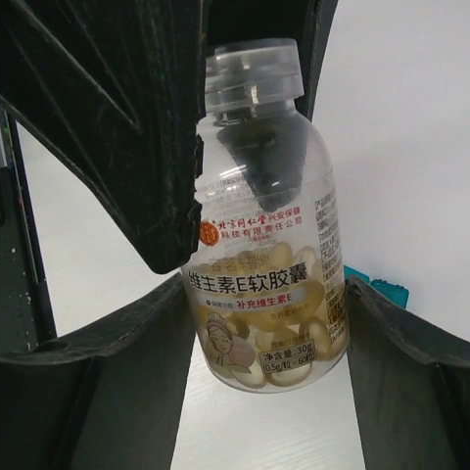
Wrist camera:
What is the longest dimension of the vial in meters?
0.094 metres
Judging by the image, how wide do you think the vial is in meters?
0.038 metres
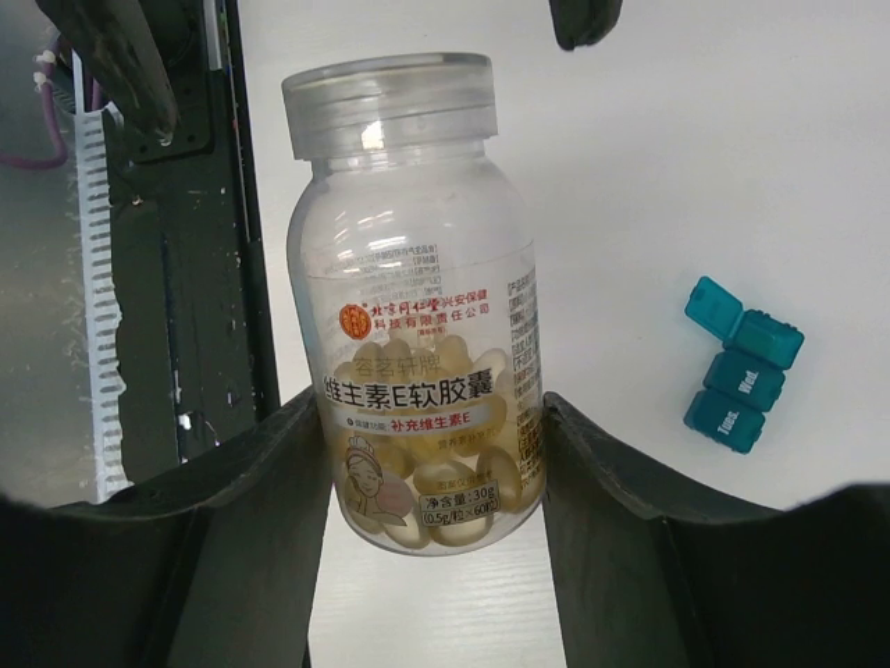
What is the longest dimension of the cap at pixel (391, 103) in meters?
0.037 metres
